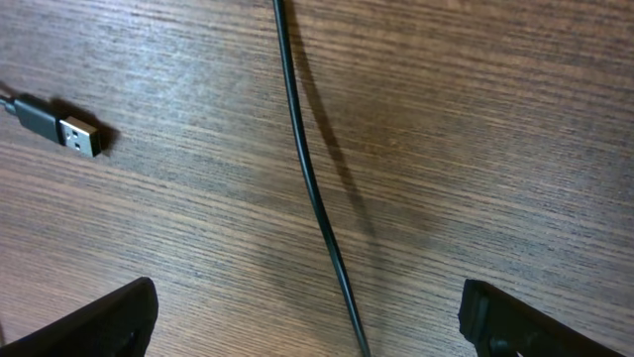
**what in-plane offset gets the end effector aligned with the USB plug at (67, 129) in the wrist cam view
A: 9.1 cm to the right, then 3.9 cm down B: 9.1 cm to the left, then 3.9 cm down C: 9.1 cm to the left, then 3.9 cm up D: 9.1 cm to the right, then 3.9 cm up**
C: 9.1 cm to the left, then 3.9 cm up

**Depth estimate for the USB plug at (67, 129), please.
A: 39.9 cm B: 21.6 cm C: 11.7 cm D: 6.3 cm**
C: 11.7 cm

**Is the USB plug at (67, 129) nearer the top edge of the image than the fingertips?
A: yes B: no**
A: yes

